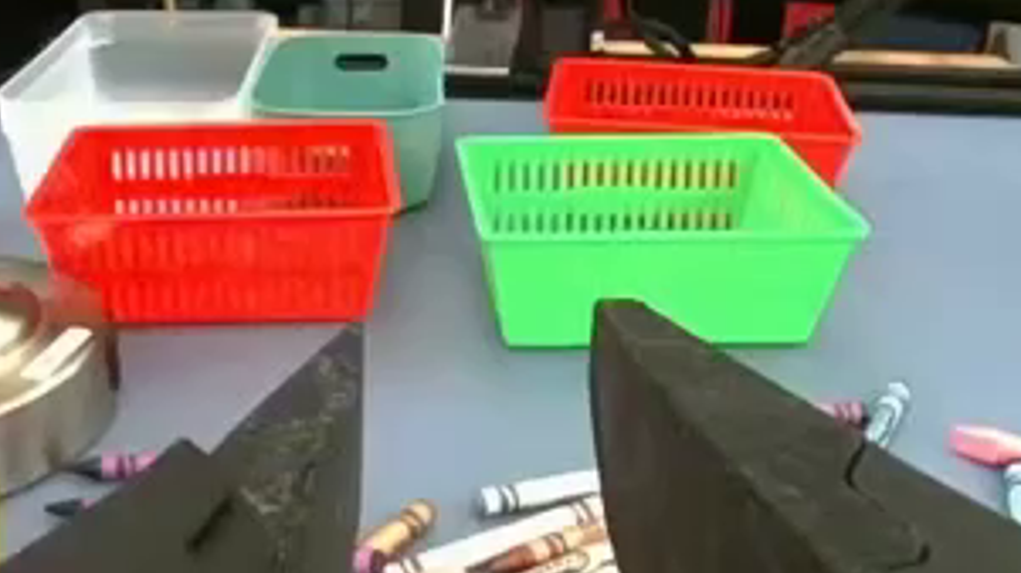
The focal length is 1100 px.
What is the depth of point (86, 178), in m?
0.524
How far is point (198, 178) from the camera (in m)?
0.540
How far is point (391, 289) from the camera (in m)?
0.494
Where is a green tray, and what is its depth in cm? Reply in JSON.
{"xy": [747, 245], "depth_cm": 41.9}
